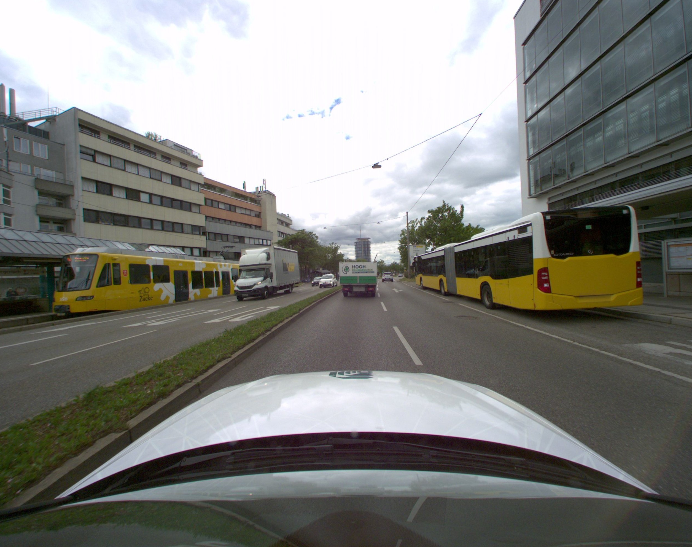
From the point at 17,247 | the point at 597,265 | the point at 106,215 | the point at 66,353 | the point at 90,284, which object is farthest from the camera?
the point at 106,215

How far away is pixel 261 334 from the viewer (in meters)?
5.96

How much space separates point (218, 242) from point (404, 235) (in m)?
38.5

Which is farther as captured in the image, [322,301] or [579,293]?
[322,301]

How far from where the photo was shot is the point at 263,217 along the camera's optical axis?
2847 inches

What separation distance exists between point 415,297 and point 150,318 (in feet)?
43.2

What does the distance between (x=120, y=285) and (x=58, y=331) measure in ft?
19.0

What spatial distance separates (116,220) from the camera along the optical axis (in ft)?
118

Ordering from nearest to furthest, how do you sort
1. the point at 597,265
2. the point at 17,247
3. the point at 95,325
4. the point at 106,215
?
the point at 597,265
the point at 95,325
the point at 17,247
the point at 106,215

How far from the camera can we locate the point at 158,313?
44.3 ft

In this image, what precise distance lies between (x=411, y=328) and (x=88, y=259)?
16.6 m

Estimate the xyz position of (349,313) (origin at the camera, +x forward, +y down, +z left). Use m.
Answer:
(9.85, 1.45, -0.14)

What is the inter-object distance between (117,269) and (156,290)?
9.23ft

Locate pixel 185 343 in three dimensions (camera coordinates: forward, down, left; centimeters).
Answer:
(613, 158, 364)

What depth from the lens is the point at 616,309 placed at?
783cm

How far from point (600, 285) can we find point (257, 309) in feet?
39.0

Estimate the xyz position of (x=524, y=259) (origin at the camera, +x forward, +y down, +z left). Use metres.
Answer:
(7.84, -0.41, -5.25)

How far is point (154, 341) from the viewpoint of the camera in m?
6.71

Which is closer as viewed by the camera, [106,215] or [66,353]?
[66,353]

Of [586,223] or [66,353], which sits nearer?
[66,353]

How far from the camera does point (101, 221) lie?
3439cm

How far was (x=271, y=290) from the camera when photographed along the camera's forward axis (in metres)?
19.0

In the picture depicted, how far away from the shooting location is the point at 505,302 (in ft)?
29.5
